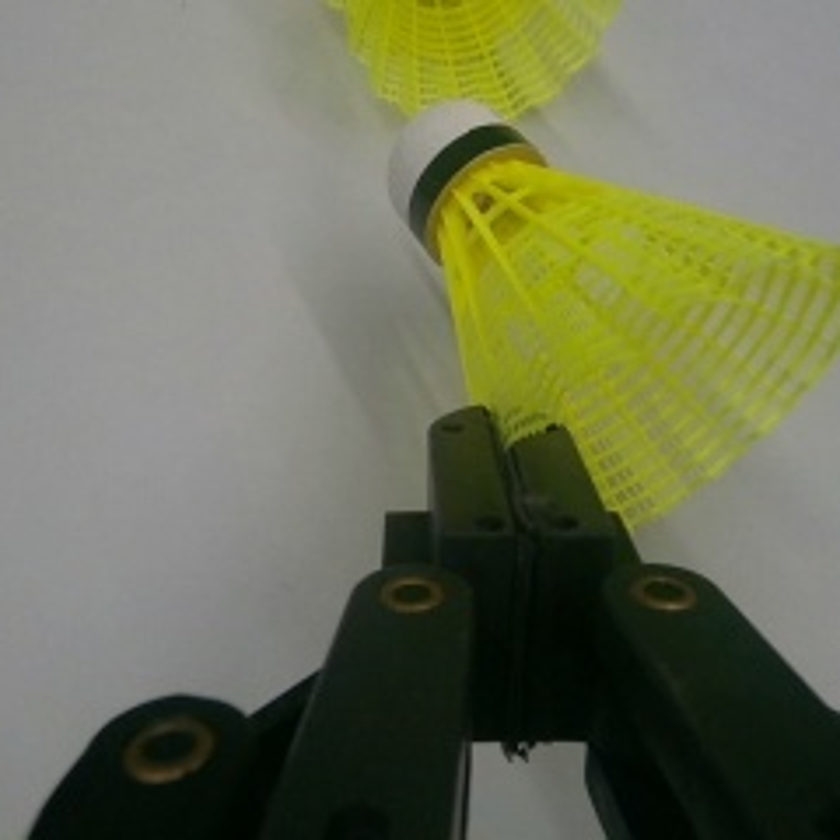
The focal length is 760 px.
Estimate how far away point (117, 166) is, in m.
0.172
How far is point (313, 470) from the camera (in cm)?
14.6
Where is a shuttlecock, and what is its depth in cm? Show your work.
Pixel: (488, 50)
Endpoints: (358, 59), (589, 59)
Size in pixels = 589 - 358 = 231 px
Real size ≈ 6.0 cm
Distance = focal length · real size / size in pixels = 760 · 6.0 / 231 = 19.7 cm
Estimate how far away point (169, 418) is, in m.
0.147
